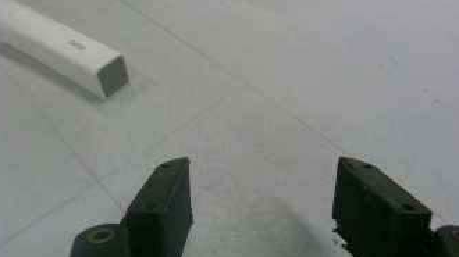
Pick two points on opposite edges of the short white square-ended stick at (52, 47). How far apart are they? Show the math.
Actual size ≈ 2.3 cm
Edges: (44, 64), (64, 25)
Size in the image = √((64 − 44)² + (64 − 25)²) = 44 px
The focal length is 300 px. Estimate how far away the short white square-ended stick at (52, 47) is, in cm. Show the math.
Depth = focal length × actual size / size in the image = 300 × 2.3 / 44 = 15.7 cm
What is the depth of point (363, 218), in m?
0.080
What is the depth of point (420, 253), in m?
0.068
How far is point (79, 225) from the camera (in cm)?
11.9
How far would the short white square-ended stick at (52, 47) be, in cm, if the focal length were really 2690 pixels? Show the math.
Depth = focal length × actual size / size in the image = 2690 × 2.3 / 44 = 140.6 cm
